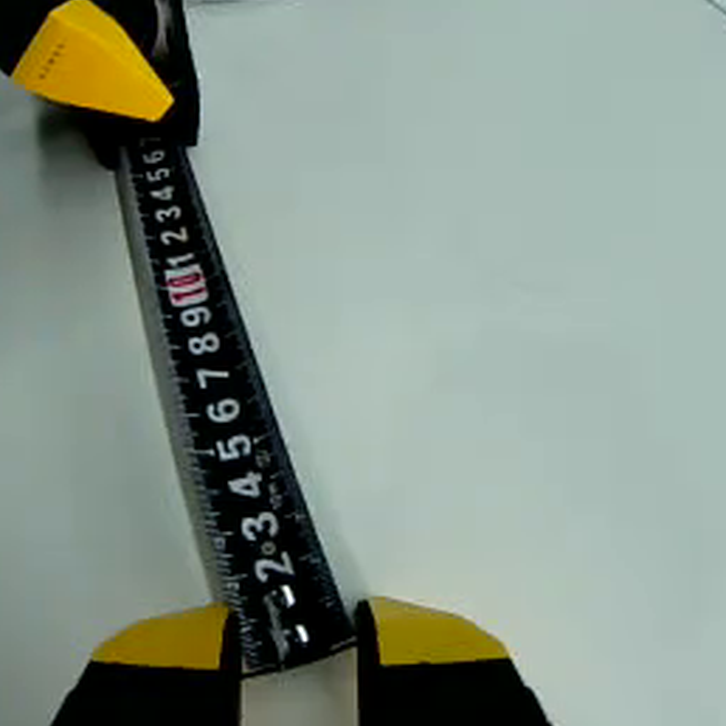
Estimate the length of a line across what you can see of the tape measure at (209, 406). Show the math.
Physical size ≈ 2.4 cm
Edges: (171, 420), (264, 387)
Apparent size = √((264 − 171)² + (420 − 387)²) = 99 px
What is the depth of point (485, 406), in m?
0.150
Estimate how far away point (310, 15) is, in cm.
25.8
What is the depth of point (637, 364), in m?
0.154
